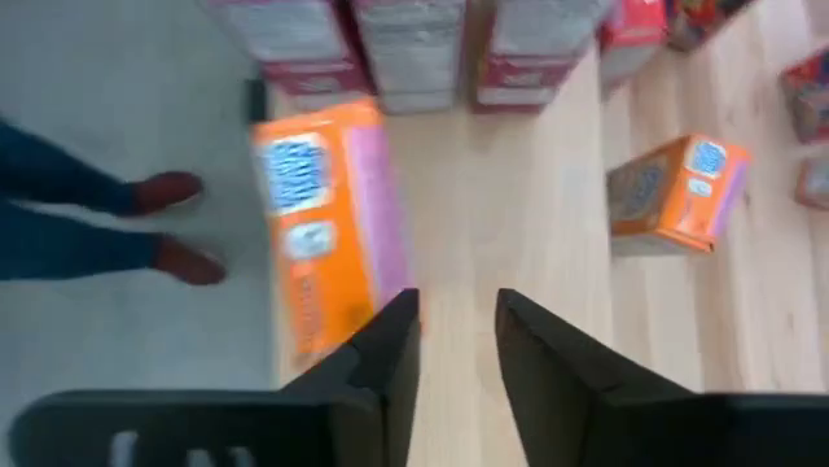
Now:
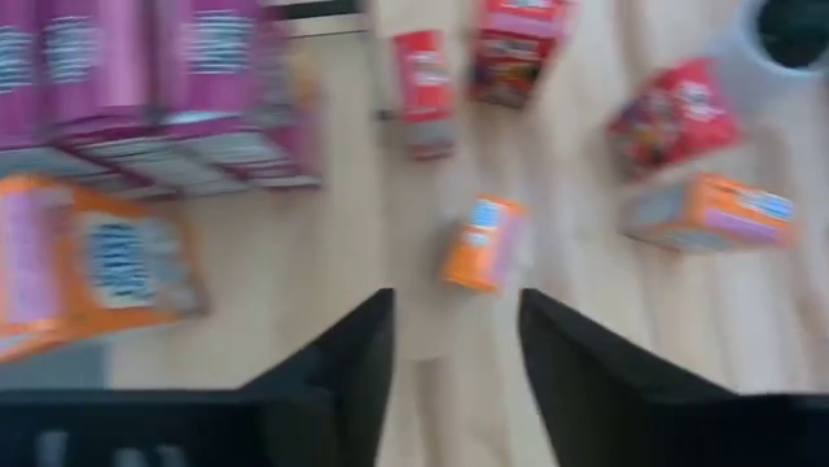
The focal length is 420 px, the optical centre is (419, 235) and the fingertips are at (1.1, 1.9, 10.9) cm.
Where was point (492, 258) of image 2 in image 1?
[713, 210]
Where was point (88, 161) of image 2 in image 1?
[345, 32]
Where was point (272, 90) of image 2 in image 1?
out of view
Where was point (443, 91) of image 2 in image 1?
[655, 12]
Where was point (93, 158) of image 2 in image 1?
[353, 28]
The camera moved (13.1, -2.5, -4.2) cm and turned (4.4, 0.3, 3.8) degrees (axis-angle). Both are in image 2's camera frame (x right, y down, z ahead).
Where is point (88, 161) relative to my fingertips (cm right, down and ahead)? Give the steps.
In image 1: (345, 32)
Lens distortion: small
With the camera's turn undone = (345, 32) rotated by (-4.4, -0.3, -3.8) degrees = (333, 75)
Parallax in x = 333 - 88 = 245 px
Pixels from centre = 333 - 419 = -86 px
Depth = (focal length * move right - pixels from centre * move ahead) / parallax = (420 * 13.1 - (-86) * (-4.2)) / 245 = (5502 - 361.2) / 245 = 5140.8 / 245 = 21.0 cm
Right of the camera ≈ -16.8 cm
Down from the camera ≈ -3.8 cm
Offset = (right, down, depth) - fingertips = (-16.8, -3.8, 21.0) - (1.1, 1.9, 10.9) = (-17.9, -5.7, 10.1) cm
Would closing now pinch that exact spot? no
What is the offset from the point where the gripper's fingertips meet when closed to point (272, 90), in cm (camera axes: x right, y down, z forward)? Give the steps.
In image 1: out of view, so can't triangulate
Depth by eye ≈ 20.3 cm
Right of the camera = (x - centre x) * depth / focal length = (272 - 419) * 20.3 / 420 = -7.1 cm
Down from the camera = (y - centre y) * depth / focal length = (90 - 235) * 20.3 / 420 = -7.0 cm
Offset = (right, down, depth) - fingertips = (-7.1, -7.0, 20.3) - (1.1, 1.9, 10.9) = (-8.2, -8.9, 9.4) cm
Would closing now pinch that exact spot? no
